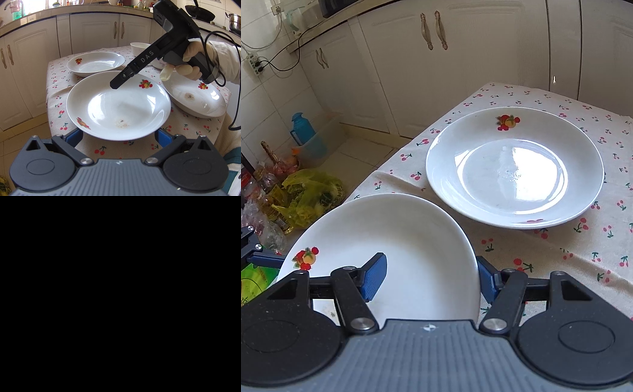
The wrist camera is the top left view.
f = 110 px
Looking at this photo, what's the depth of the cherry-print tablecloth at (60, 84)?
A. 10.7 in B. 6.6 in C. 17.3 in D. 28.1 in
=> A
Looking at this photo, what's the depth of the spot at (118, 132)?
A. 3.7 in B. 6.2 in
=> B
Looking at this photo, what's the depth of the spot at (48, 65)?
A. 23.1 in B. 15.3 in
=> B
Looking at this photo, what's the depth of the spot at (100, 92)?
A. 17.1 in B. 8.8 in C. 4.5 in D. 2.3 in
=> B
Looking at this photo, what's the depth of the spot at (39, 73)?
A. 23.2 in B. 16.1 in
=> A
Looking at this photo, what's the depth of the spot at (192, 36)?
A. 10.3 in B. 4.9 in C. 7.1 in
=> B
